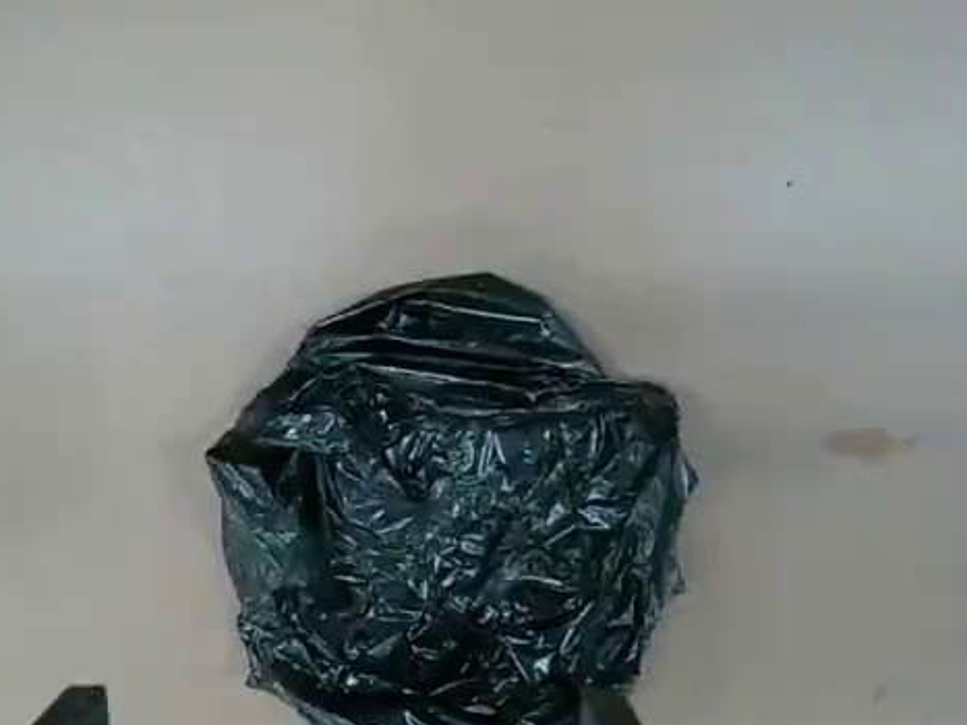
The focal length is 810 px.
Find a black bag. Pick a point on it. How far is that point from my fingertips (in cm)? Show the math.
Where the fingertips would meet: at (350, 703), depth ≈ 15.6 cm
Black bag: at (452, 498), depth ≈ 58.6 cm
Forward = object depth − fingertip depth = 58.6 − 15.6 = 43.0 cm
Right of the fingertips ≈ 5.2 cm
Down from the fingertips ≈ -1.0 cm
Distance = √(forward² + right² + down²) = √(43.0² + 5.2² + (-1.0)²) = 43.3 cm
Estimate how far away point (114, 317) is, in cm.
57.9
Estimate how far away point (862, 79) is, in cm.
52.4
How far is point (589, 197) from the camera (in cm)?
54.7
